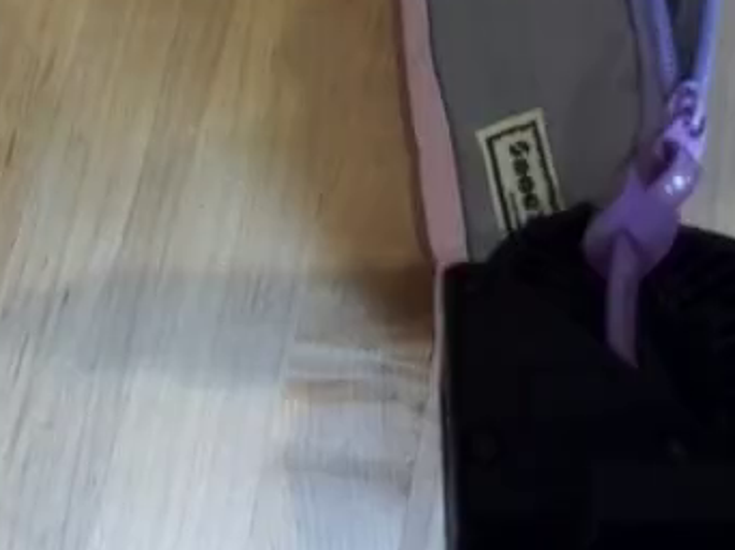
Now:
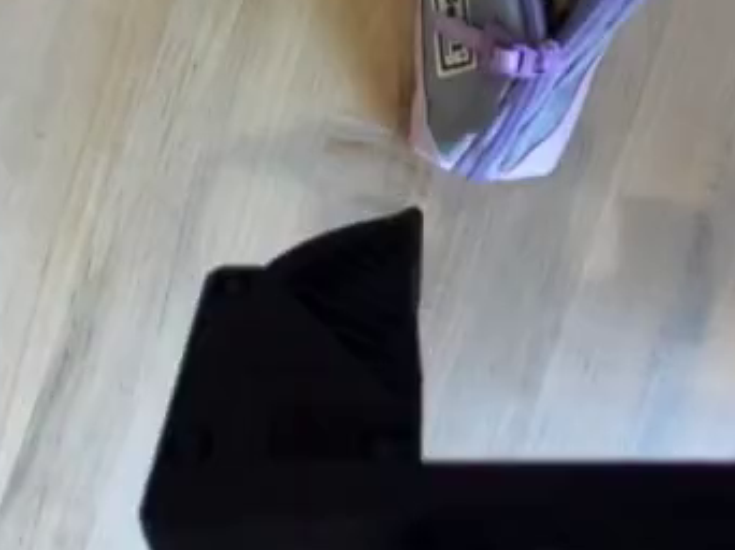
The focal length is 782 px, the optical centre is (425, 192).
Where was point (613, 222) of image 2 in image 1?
hidden
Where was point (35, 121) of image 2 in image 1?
out of view
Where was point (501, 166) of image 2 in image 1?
hidden
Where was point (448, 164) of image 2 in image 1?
hidden
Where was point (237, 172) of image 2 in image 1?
[148, 457]
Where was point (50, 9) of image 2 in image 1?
out of view
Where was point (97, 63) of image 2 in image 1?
out of view
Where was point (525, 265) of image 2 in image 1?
hidden
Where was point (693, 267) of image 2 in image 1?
out of view
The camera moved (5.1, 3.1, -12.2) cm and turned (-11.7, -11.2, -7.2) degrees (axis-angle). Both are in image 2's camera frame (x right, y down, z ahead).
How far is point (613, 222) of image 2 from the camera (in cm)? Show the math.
Match in image 1: hidden, so can't triangulate
Depth by eye: about 38.1 cm
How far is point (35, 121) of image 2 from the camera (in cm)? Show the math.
Match in image 1: out of view, so can't triangulate
Depth by eye: about 38.6 cm
